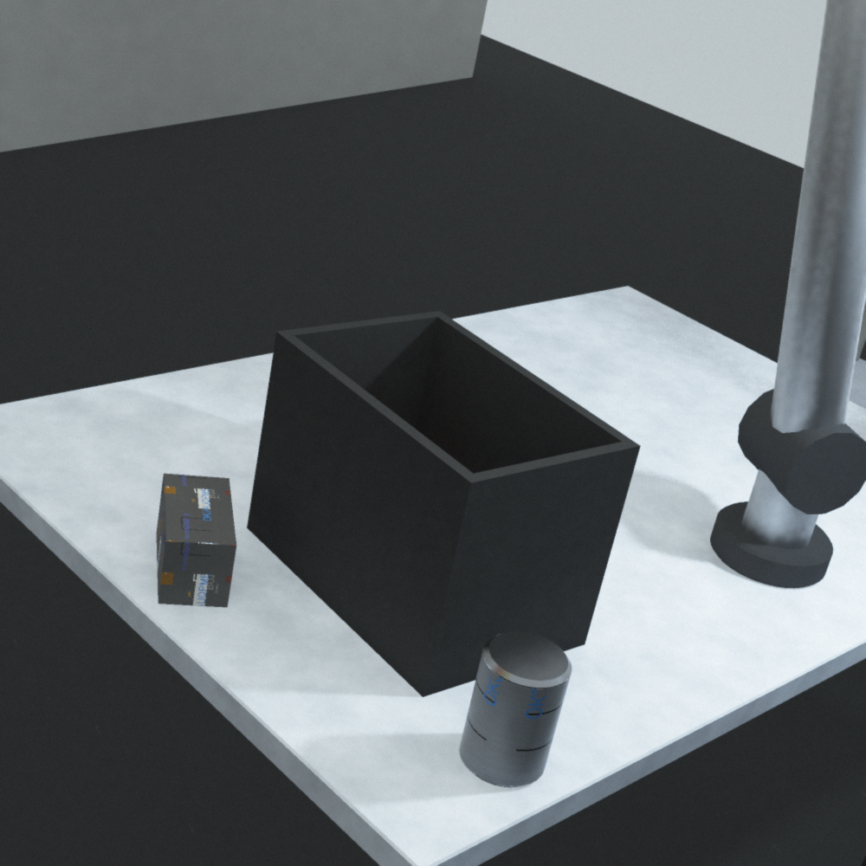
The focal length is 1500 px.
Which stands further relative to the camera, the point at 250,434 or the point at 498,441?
the point at 250,434

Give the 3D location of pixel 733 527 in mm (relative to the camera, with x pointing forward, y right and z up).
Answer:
(1645, 329, -104)

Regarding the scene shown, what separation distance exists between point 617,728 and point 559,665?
158 millimetres

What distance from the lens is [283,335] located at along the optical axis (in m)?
1.421

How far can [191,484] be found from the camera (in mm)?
1443

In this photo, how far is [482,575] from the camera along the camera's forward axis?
1.298 m

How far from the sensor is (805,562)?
160.8 cm

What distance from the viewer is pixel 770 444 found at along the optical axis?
1585 millimetres

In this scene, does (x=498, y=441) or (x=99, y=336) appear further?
(x=99, y=336)

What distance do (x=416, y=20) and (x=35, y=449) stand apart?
4.669m

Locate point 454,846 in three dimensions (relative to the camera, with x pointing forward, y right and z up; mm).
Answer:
(1166, 16, -321)

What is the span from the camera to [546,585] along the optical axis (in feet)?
4.474

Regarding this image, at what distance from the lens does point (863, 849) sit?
235.4 centimetres

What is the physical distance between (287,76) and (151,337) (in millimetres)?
2178

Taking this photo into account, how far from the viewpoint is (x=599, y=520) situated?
1.368 meters

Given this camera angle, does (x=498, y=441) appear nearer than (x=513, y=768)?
No

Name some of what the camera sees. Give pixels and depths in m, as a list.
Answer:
- box (195,541): 1.355 m

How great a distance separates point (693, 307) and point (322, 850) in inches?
103.60
